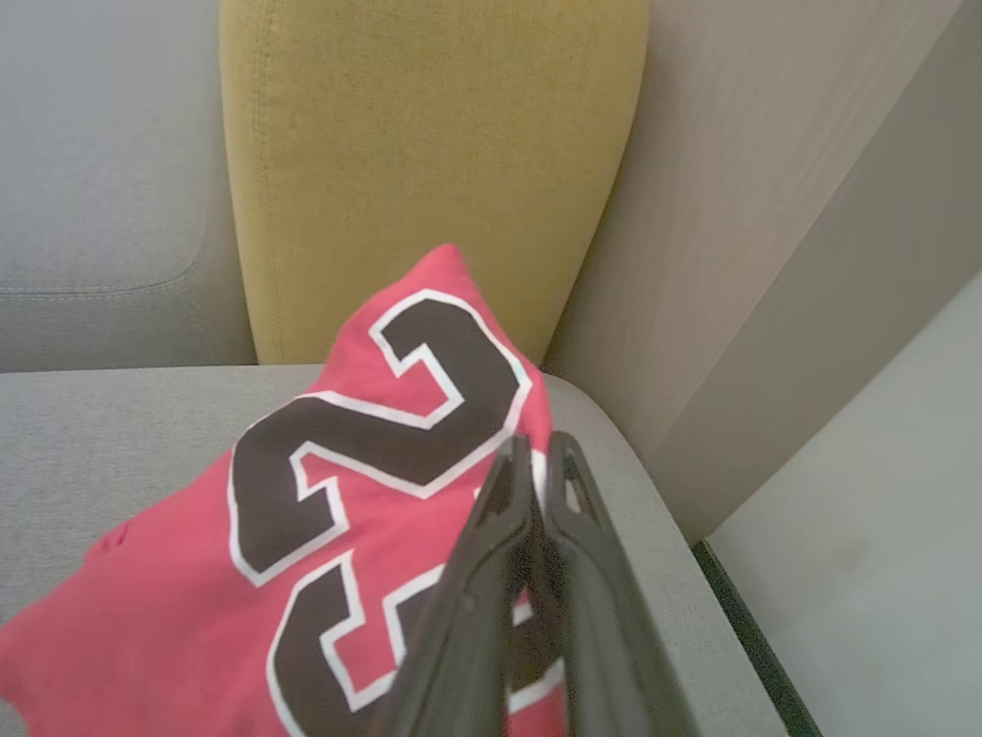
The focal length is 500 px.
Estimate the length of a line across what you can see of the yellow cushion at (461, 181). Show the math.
Actual size ≈ 29.6 cm
Opposite edges: (230, 181), (612, 181)
Size in pixels = 612 − 230 = 382 px
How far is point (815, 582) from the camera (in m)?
0.54
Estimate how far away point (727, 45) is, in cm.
33.2
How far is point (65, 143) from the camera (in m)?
0.40
